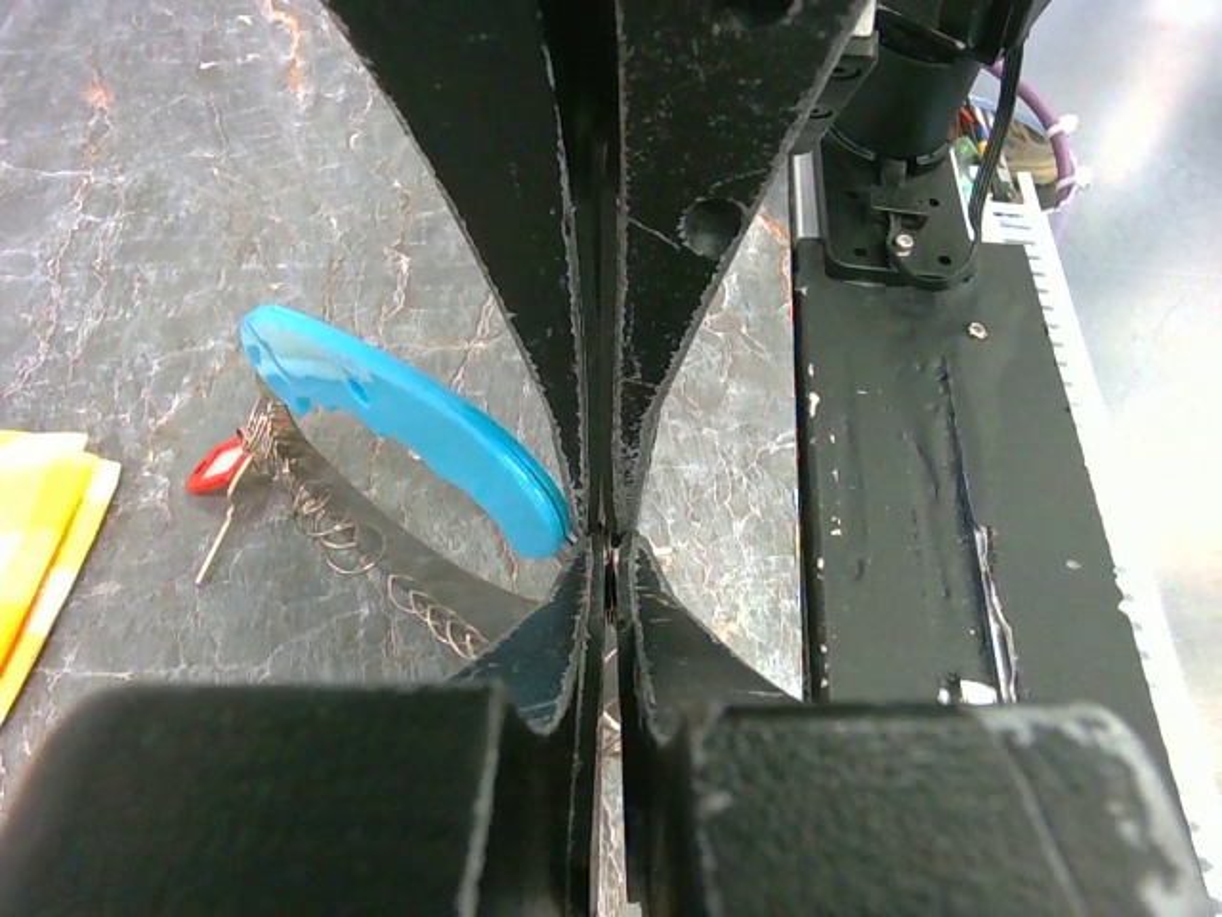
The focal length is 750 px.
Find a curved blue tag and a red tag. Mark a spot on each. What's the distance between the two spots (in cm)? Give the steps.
Curved blue tag: at (308, 362), depth ≈ 15.3 cm
Red tag: at (218, 469), depth ≈ 27.9 cm
Difference in the image plane ≈ 9.0 cm
Depth difference = 27.9 − 15.3 = 12.6 cm
Straight-line distance = √(difference in the image plane² + depth difference²) = √(9.0² + 12.6²) = 15.5 cm
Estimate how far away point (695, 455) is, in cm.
29.8
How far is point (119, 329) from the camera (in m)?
0.315
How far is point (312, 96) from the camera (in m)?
0.400
